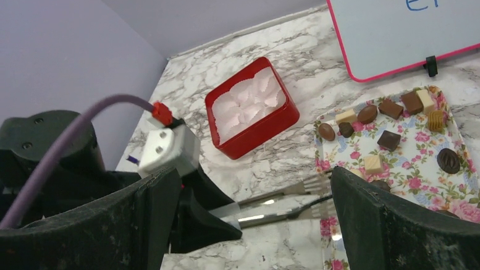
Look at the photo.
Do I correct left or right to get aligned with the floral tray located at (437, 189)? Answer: right
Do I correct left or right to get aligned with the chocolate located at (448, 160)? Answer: right
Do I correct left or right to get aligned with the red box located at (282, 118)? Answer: right
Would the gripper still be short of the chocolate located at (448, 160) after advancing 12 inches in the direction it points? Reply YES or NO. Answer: NO
